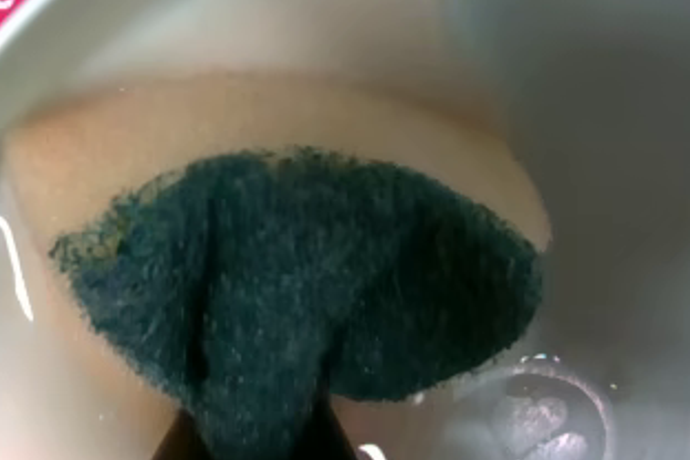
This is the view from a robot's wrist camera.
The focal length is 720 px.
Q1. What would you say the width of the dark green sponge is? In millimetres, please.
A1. Around 45mm

